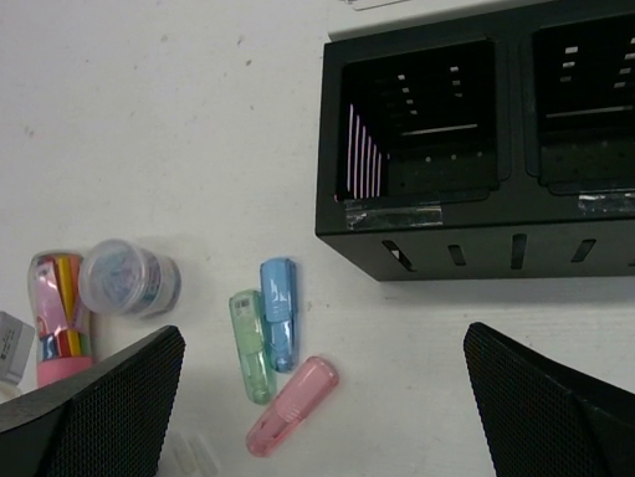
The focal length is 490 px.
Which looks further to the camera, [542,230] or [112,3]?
[112,3]

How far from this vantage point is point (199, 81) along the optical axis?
46.7cm

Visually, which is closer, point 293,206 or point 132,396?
point 132,396

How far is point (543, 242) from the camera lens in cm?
23.2

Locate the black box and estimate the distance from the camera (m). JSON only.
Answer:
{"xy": [518, 254], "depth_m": 0.254}

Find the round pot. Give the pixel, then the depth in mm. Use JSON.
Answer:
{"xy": [129, 277], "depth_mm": 373}

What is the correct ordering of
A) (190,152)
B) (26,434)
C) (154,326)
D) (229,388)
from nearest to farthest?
(26,434) → (229,388) → (154,326) → (190,152)

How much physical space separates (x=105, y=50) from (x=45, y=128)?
104 mm

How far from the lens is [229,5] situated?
479mm

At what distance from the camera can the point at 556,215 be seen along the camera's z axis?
20.2 cm

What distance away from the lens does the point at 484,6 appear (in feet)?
0.781

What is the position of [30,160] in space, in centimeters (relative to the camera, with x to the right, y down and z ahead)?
(-30.3, -8.2, 52.4)

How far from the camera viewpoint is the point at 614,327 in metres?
0.293

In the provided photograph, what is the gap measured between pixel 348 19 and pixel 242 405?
10.75 inches

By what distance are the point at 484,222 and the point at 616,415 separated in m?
0.142

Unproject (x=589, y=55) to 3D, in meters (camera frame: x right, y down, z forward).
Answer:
(0.133, -0.090, 0.240)

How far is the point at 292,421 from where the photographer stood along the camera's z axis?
0.337m

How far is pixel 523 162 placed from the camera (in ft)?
0.692

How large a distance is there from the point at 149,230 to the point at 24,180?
18.3 centimetres
